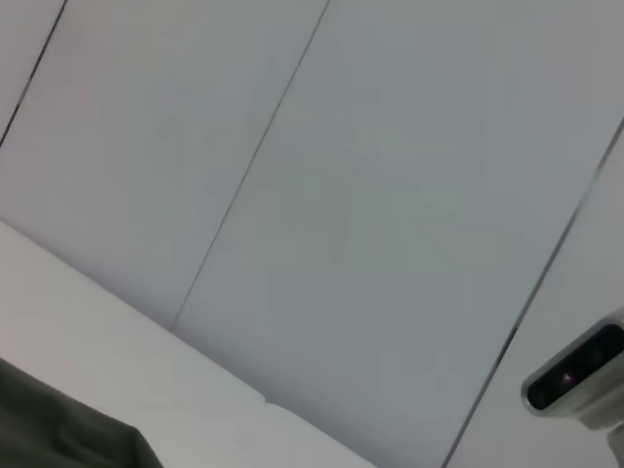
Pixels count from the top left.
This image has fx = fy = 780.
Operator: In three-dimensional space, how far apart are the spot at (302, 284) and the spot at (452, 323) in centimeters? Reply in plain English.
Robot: The spot at (302, 284) and the spot at (452, 323) are 18.9 cm apart.
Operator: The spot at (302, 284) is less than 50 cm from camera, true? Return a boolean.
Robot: False
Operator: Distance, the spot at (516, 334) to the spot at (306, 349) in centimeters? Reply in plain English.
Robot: In the real scene, the spot at (516, 334) and the spot at (306, 349) are separated by 24.6 cm, point to point.
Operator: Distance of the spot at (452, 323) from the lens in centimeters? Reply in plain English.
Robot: From where the picture was taken, the spot at (452, 323) is about 88.5 cm away.
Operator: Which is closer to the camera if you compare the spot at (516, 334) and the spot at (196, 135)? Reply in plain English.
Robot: Looking at the spot at (516, 334) and the spot at (196, 135), the camera sits closer to the spot at (516, 334).
